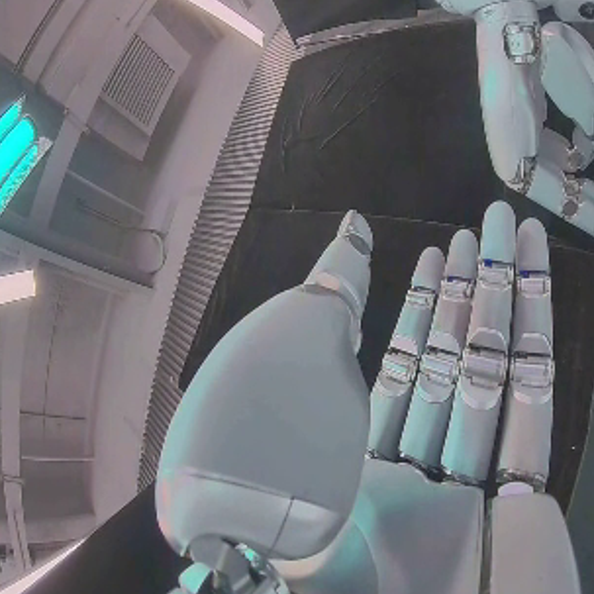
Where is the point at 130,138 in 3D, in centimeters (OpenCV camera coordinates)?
(-109.9, -80.7, 144.7)

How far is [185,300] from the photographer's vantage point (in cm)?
131.4

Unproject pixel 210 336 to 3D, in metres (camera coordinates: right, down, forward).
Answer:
(-0.369, 0.130, 1.103)

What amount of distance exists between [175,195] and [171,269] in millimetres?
401

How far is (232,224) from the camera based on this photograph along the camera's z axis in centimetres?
120.2

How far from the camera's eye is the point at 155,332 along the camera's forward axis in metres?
1.406

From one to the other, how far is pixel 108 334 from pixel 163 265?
23.06 inches

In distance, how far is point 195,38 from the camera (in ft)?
5.356

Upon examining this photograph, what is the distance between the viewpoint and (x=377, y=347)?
675mm

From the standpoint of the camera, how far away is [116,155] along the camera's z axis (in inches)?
57.59

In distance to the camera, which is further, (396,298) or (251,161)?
(251,161)

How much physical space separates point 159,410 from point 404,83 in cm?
163.8

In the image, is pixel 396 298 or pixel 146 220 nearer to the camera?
pixel 396 298

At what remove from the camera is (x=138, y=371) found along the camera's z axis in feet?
4.622

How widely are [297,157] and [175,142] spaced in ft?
3.419

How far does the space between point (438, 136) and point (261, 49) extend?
1488 millimetres

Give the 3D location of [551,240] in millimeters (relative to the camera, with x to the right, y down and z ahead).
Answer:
(621, -122, 448)

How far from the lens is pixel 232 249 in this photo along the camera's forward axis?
114.8 centimetres

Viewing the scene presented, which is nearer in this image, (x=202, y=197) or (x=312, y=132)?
(x=312, y=132)

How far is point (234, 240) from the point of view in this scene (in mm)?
1156

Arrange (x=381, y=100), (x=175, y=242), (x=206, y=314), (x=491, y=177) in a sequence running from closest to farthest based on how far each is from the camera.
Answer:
(x=491, y=177)
(x=381, y=100)
(x=206, y=314)
(x=175, y=242)

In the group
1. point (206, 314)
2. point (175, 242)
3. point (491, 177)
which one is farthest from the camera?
point (175, 242)

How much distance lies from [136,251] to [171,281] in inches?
15.20
